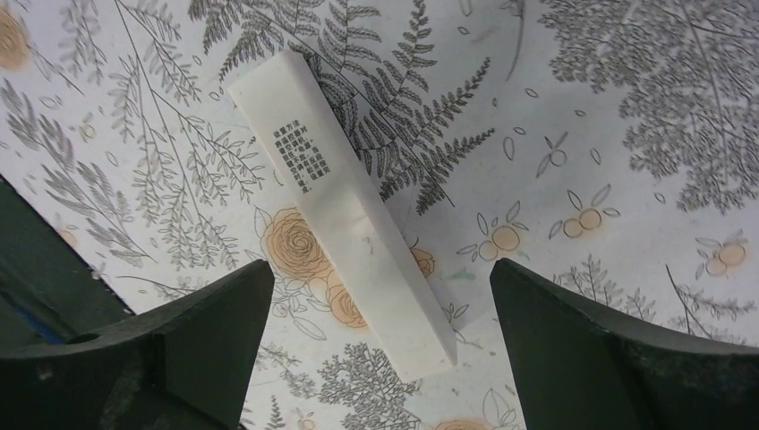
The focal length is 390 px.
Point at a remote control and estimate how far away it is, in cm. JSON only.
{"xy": [345, 215], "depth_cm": 16.1}
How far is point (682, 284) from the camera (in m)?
0.172
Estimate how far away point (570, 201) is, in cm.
16.8
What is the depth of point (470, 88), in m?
0.160
